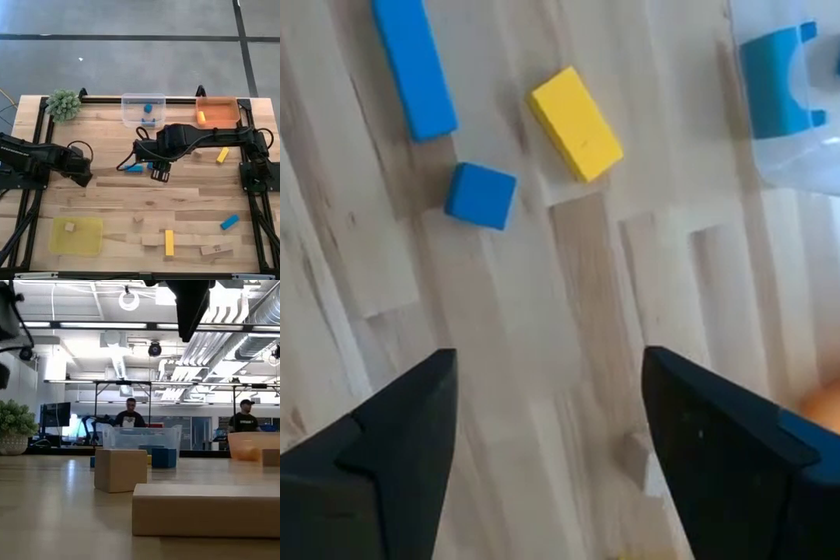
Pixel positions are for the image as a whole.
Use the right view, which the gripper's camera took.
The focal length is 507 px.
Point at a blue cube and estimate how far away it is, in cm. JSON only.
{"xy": [479, 196], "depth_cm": 27.2}
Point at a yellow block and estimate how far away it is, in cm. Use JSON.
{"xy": [576, 126], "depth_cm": 29.0}
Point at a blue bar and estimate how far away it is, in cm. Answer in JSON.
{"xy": [416, 70], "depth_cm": 26.5}
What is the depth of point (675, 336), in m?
0.348
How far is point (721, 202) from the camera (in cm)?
33.8
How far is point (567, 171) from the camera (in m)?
0.309
